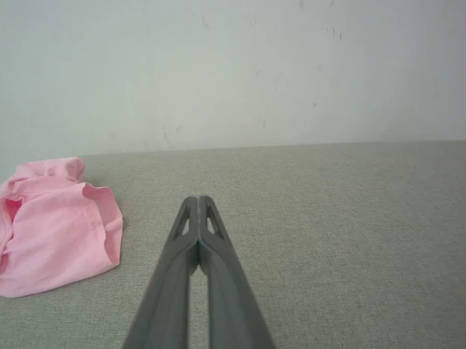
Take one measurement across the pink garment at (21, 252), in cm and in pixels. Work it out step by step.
Real size ~ 13.4 cm
Opposite edges: (12, 176), (27, 294)
Apparent size = sqrt((27 - 12)**2 + (294 - 176)**2) = 119 px
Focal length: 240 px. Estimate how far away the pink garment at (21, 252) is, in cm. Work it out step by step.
Distance = focal length * real size / apparent size = 240 * 13.4 / 119 = 27.0 cm
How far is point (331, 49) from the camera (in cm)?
53.1
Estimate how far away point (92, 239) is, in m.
0.272
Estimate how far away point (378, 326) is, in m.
0.202
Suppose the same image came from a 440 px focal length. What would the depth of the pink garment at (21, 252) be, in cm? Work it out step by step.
Distance = focal length * real size / apparent size = 440 * 13.4 / 119 = 49.5 cm
